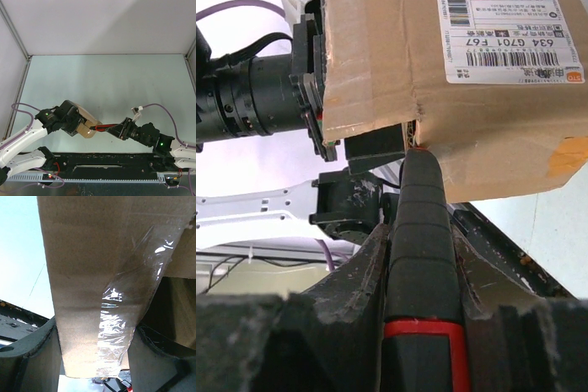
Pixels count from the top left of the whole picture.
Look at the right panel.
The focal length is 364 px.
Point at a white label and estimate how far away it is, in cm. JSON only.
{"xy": [506, 29], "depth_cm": 20.5}
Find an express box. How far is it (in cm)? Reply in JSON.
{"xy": [397, 63], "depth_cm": 19.3}
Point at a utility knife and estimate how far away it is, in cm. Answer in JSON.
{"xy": [420, 206], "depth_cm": 12.4}
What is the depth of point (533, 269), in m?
0.325
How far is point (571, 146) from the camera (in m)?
0.210
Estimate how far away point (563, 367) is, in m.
0.033
